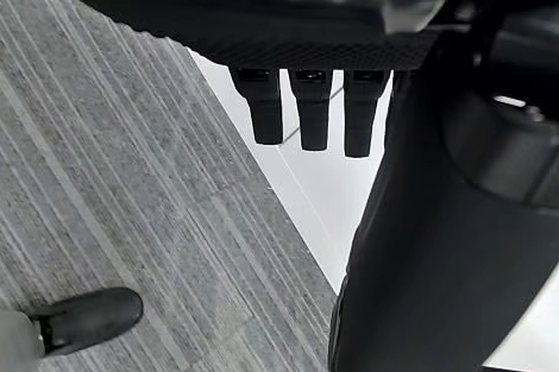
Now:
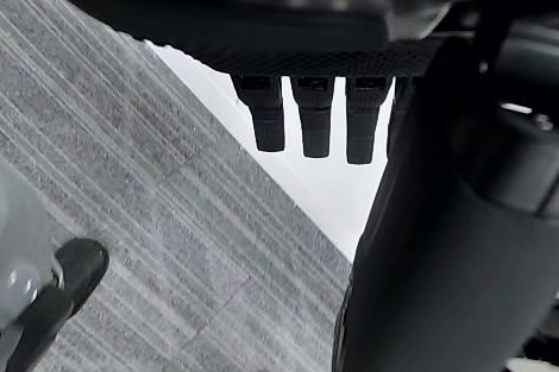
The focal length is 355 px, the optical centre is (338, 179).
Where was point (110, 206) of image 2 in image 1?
[138, 219]
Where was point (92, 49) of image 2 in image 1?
[158, 76]
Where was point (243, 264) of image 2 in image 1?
[249, 301]
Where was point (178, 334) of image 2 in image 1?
[171, 364]
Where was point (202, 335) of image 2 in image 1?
[194, 370]
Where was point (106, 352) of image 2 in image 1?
[96, 368]
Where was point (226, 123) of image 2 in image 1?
[260, 162]
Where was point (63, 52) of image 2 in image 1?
[133, 74]
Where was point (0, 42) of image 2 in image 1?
[79, 53]
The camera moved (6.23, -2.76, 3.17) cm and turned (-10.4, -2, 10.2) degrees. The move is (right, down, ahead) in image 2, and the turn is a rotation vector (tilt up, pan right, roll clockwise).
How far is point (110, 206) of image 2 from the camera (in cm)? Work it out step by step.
Same point in image 1: (138, 219)
Lens distortion: small
With the camera's turn undone = (138, 219) rotated by (10.4, 2, -10.2) degrees = (161, 187)
Parallax in x = 161 - 110 = 51 px
Pixels from centre = 161 - 338 = -177 px
Depth = (focal length · move right - pixels from centre · move ahead) / parallax = (355 · 6.23 - (-177) · 3.17) / 51 = (2211.65 - (-561.09)) / 51 = 2772.74 / 51 = 54.4 cm
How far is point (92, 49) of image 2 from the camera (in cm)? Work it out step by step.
Same point in image 1: (158, 76)
Lens distortion: small
With the camera's turn undone = (158, 76) rotated by (10.4, 2, -10.2) degrees = (141, 40)
Parallax in x = 141 - 92 = 49 px
Pixels from centre = 141 - 338 = -197 px
Depth = (focal length · move right - pixels from centre · move ahead) / parallax = (355 · 6.23 - (-197) · 3.17) / 49 = (2211.65 - (-624.49)) / 49 = 2836.14 / 49 = 57.9 cm
